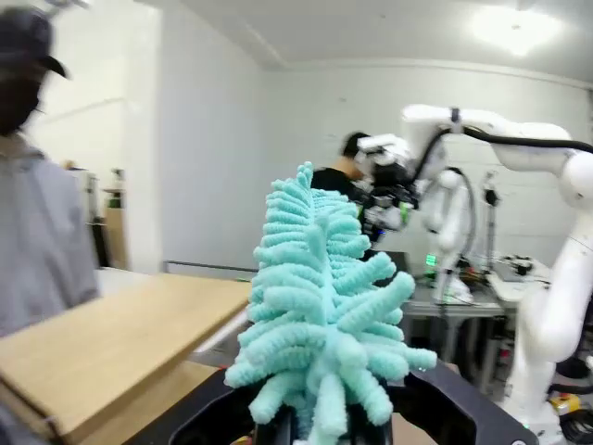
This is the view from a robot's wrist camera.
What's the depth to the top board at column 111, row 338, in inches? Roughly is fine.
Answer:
~12 inches
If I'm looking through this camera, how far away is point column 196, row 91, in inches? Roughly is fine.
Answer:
~87 inches
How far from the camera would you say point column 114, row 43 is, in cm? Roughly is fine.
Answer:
~219 centimetres
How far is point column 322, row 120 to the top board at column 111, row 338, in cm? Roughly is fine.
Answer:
~334 centimetres
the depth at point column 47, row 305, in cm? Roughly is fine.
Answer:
~49 centimetres
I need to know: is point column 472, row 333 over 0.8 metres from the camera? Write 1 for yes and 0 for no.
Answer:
1
